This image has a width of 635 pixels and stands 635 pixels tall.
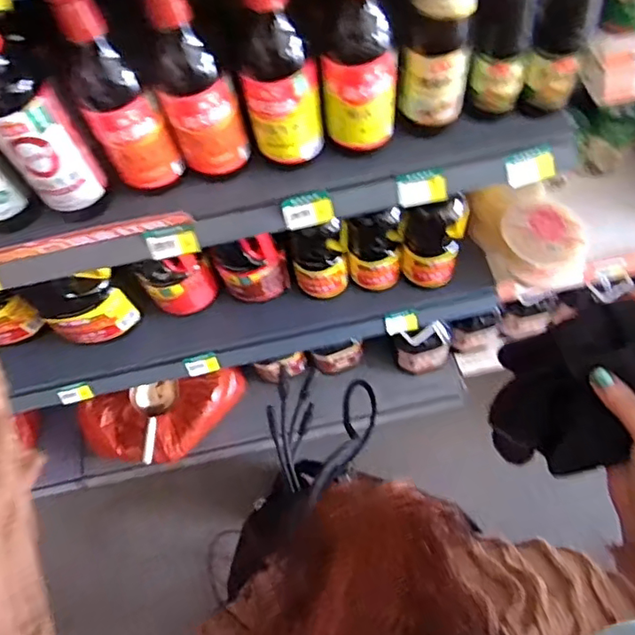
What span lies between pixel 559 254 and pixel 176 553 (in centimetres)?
130.3

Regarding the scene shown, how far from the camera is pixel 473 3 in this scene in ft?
1.516

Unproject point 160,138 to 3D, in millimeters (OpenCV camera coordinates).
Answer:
(-148, -169, 521)

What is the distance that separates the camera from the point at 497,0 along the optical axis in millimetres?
489

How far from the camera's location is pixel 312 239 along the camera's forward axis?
847 millimetres

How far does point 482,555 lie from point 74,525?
1492 mm

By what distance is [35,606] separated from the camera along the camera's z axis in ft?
0.565

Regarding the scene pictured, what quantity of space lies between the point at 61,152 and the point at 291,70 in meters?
0.218

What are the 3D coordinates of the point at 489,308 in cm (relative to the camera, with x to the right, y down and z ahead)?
(34.7, -2.2, 113.8)

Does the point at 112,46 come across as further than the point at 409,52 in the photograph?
No

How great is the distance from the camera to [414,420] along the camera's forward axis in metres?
1.334

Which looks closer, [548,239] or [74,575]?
[548,239]

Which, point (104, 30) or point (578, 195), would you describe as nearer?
point (104, 30)

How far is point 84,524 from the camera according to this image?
1551mm

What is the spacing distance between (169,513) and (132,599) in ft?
0.738

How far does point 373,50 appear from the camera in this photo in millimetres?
476

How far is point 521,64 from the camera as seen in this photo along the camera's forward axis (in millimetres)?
537

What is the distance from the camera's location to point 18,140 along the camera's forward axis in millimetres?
470

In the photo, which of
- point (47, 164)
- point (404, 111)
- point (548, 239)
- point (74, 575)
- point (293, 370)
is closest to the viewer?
point (47, 164)

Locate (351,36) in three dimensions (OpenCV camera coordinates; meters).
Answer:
(0.029, -0.240, 0.462)

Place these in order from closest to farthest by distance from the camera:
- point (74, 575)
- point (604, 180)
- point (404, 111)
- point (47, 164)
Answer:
point (47, 164) → point (404, 111) → point (604, 180) → point (74, 575)

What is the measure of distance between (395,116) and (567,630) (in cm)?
47.7

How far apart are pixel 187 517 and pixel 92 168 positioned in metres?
1.291
